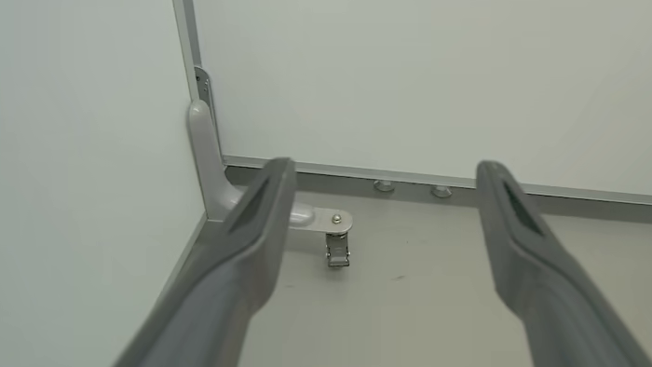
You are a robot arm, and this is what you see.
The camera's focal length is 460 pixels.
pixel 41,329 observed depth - 347 mm.
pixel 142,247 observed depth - 473 mm.
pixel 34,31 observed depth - 298 mm.
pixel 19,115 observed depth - 298 mm.
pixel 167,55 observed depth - 467 mm.
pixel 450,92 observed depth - 605 mm.
